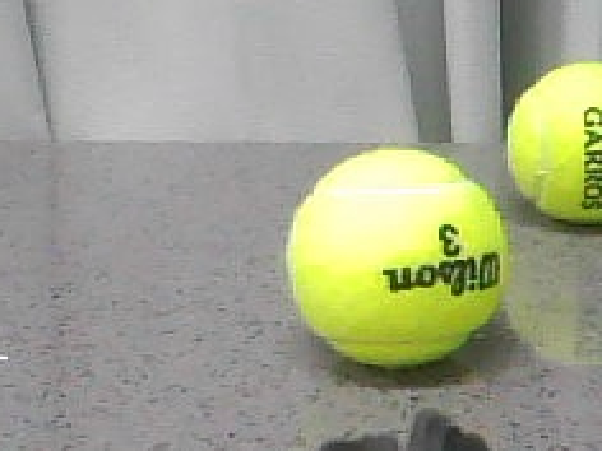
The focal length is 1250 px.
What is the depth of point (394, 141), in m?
0.670
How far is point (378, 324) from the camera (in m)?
0.368
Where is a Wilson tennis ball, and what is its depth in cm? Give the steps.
Pixel: (394, 258)
Edges: (320, 182), (471, 333)
Span in the image = sqrt((471 - 320)^2 + (333 - 182)^2) = 214 px
Real span ≈ 6.5 cm
Depth = focal length * real span / span in the image = 1250 * 6.5 / 214 = 38.0 cm
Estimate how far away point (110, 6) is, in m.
0.652
